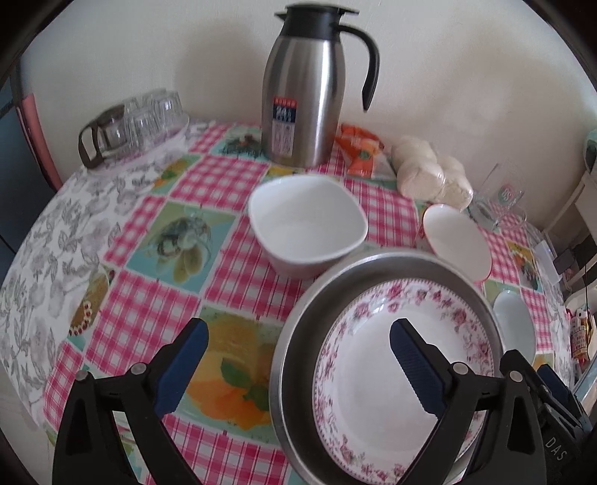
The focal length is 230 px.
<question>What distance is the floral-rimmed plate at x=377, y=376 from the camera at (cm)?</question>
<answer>16.8 cm</answer>
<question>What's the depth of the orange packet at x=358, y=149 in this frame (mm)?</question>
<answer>334 mm</answer>
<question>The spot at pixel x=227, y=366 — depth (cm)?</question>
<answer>18.8 cm</answer>
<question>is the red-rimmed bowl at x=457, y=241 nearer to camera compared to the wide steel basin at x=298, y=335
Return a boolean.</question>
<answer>false</answer>
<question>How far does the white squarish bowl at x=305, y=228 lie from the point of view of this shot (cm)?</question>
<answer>28.3 cm</answer>
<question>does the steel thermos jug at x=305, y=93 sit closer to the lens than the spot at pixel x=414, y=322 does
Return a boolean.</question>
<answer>false</answer>
